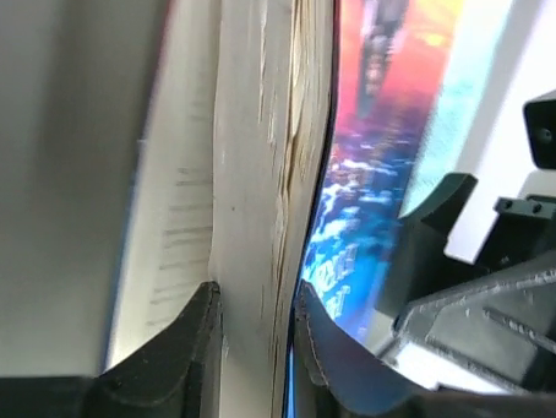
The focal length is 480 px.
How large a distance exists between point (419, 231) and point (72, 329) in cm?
20.1

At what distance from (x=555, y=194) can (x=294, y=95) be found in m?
0.201

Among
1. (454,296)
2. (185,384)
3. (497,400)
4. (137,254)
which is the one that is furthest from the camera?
(454,296)

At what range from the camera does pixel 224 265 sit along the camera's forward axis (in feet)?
0.439

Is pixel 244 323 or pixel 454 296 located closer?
pixel 244 323

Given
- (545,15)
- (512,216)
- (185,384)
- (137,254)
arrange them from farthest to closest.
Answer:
(545,15) → (512,216) → (137,254) → (185,384)

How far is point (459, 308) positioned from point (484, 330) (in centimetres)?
1.4

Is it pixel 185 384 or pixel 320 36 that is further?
pixel 320 36

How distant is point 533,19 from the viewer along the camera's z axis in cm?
61.9

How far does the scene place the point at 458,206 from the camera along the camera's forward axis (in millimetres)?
297

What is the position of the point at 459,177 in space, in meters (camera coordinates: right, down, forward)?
(0.112, -0.019, 0.301)

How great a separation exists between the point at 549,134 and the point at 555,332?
0.122 metres

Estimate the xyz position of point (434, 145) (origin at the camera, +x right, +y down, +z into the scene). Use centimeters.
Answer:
(10.6, -4.3, 33.5)

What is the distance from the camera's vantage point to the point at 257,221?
0.126 meters

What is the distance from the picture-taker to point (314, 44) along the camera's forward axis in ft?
0.391

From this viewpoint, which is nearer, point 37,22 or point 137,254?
point 37,22

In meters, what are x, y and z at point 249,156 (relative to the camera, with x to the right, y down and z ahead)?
(-0.008, -0.014, 0.127)

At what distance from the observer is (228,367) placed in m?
0.136

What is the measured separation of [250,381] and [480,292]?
101 mm

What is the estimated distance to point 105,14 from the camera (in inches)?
4.85

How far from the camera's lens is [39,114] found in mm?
117

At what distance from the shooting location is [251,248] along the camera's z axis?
0.128 m
